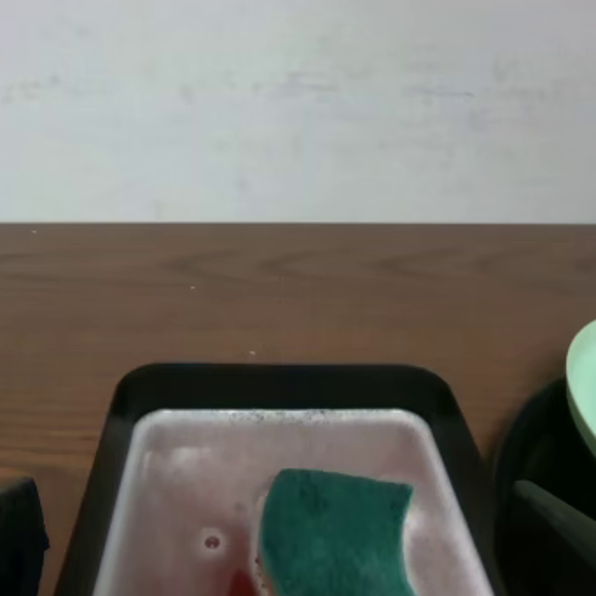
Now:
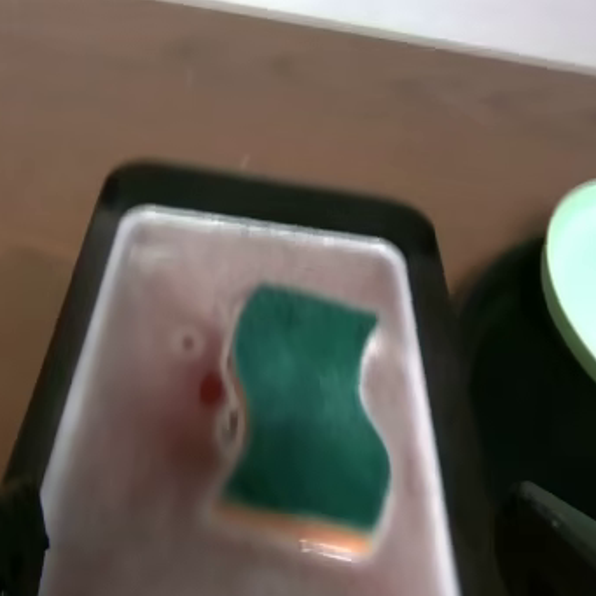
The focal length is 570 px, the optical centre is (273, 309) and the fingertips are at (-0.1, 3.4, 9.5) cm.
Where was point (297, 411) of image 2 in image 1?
out of view
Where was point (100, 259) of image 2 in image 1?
[115, 471]
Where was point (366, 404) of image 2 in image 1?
[416, 589]
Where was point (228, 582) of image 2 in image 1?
out of view
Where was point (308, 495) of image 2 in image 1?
out of view
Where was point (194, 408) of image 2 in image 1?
out of view
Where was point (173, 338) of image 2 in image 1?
[197, 541]
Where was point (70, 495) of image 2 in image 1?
out of view
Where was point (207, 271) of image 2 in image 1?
[226, 466]
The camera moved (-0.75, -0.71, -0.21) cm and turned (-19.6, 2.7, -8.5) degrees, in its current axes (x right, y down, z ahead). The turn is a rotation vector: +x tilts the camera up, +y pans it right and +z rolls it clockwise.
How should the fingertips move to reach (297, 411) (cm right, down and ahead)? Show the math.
Match in image 1: out of view, so can't triangulate
Depth by eye ≈ 26.5 cm
Right of the camera = (x - centre x) · depth / focal length = (297 - 273) · 26.5 / 570 = 1.1 cm
Down from the camera = (y - centre y) · depth / focal length = (411 - 309) · 26.5 / 570 = 4.7 cm
Offset = (right, down, depth) - fingertips = (1.1, 4.7, 26.5) - (-0.1, 3.4, 9.5) = (1.2, 1.3, 17.0) cm
Between the fingers? no
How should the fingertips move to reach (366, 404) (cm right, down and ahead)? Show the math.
Match in image 1: (416, 589)
Lens distortion: small, but the parallax is too slight for a reliable depth
Depth by eye ≈ 28.1 cm
Right of the camera = (x - centre x) · depth / focal length = (366 - 273) · 28.1 / 570 = 4.6 cm
Down from the camera = (y - centre y) · depth / focal length = (404 - 309) · 28.1 / 570 = 4.7 cm
Offset = (right, down, depth) - fingertips = (4.6, 4.7, 28.1) - (-0.1, 3.4, 9.5) = (4.7, 1.3, 18.6) cm
Between the fingers? no
